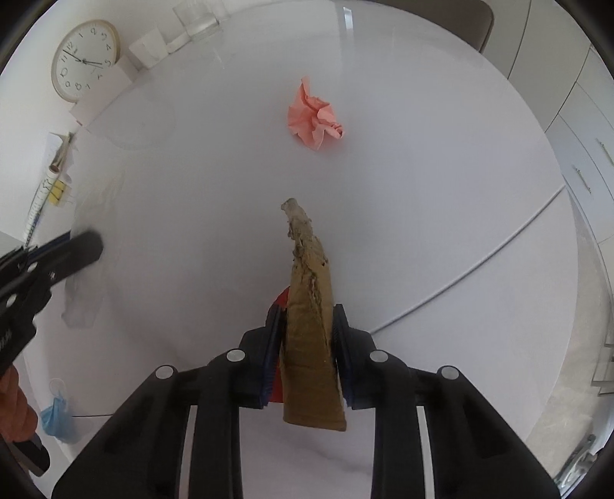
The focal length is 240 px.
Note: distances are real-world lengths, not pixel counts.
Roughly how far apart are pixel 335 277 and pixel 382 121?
0.438 feet

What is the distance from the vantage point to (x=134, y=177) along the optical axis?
21.1cm

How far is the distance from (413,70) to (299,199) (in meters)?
0.207

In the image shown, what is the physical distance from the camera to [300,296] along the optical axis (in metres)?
0.100

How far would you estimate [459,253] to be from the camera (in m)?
0.129

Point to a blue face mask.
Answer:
[57, 418]

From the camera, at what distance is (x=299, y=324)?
9.7 cm

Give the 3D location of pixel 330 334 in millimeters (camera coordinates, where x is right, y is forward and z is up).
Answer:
(10, 97, -35)

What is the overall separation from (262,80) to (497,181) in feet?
0.838

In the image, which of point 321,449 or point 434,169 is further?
point 434,169

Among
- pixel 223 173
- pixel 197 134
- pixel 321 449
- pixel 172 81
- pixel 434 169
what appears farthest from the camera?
pixel 172 81

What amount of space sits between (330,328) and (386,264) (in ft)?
0.191

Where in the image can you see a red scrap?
[283,297]

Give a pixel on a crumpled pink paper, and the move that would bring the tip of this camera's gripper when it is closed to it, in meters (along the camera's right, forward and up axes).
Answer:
(313, 116), offset (0.004, 0.026, 0.138)

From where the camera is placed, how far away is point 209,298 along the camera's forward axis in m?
0.151

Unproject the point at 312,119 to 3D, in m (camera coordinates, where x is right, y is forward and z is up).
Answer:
(0.004, 0.157, 0.100)

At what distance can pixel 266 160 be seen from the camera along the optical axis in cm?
17.4

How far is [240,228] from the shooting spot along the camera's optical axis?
0.161 m

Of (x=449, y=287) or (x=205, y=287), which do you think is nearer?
(x=449, y=287)

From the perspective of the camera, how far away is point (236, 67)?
23.7 cm
